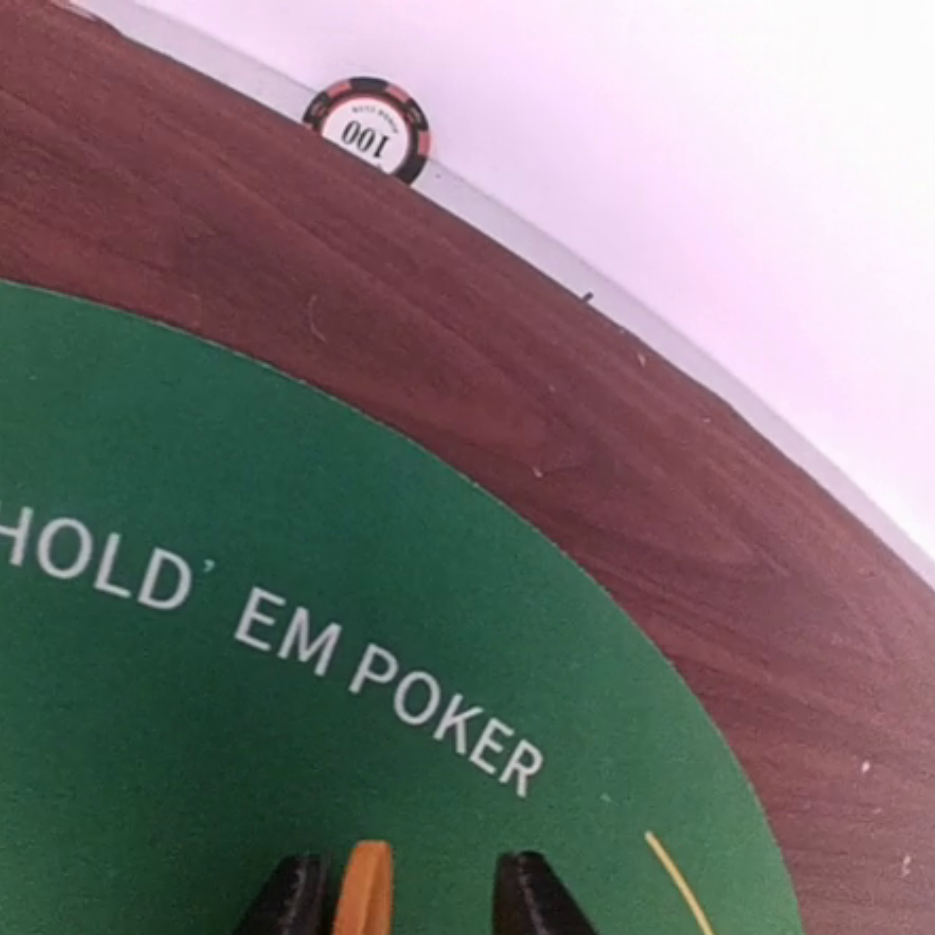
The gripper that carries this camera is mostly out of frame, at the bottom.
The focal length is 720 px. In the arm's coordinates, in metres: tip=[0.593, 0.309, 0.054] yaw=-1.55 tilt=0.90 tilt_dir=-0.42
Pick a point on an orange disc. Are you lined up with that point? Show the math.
Orange disc: at (361, 933)
Spot straight below the gripper: (329, 865)
Error right in the image ≈ -0.012 m (measured parallel to the ground, though from here the point appears right of the landing spot)
Error up in the image ≈ -0.004 m
Image right, in the arm's axes = (cos(yaw), sin(yaw)) = (cos(-1.55), sin(-1.55)) = (0.021, -1.000)
Image up, in the arm's axes = (-sin(yaw), cos(yaw)) = (1.000, 0.021)
Move = error right × image right + error up × image up = -0.012 × (0.021, -1.000) + (-0.004) × (1.000, 0.021) = (-0.004, 0.012) m
Goal = tip + move = (0.593, 0.309) + (-0.004, 0.012) = (0.589, 0.321) m
Length of the move = √((-0.004)² + 0.012²) = 0.013 m
Lined up (within 0.02 m)? 0.013 < 0.02, so yes
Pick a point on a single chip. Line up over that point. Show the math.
Single chip: at (367, 128)
Spot straight below the gripper: (329, 865)
Error right in the image ≈ 0.006 m
Error up in the image ≈ 0.189 m
Image right, in the arm's axes = (cos(yaw), sin(yaw)) = (cos(-1.55), sin(-1.55)) = (0.021, -1.000)
Image up, in the arm's axes = (-sin(yaw), cos(yaw)) = (1.000, 0.021)
Move = error right × image right + error up × image up = 0.006 × (0.021, -1.000) + 0.189 × (1.000, 0.021) = (0.189, -0.002) m
Goal = tip + move = (0.593, 0.309) + (0.189, -0.002) = (0.782, 0.307) m
Length of the move = √(0.189² + (-0.002)²) = 0.189 m
Lined up to begin with (within 0.02 m)? 0.189 ≥ 0.02, so no
